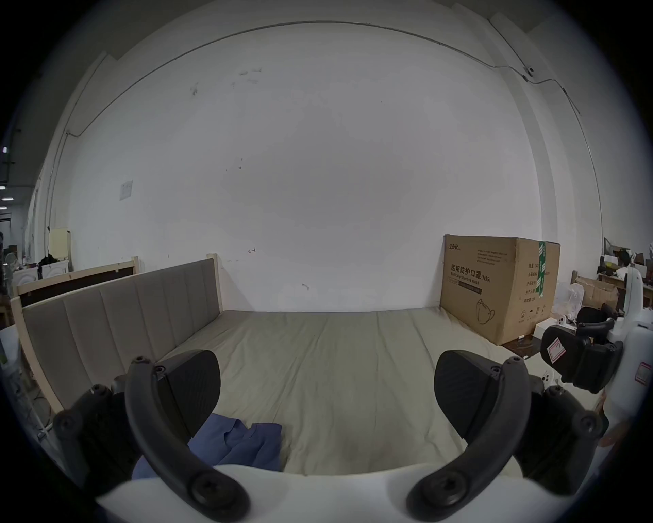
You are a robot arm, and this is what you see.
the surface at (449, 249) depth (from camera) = 43.7 inches.
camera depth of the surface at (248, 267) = 45.7 inches.
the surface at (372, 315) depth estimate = 43.5 inches.
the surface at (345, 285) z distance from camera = 46.5 inches.
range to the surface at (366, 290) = 46.7 inches.
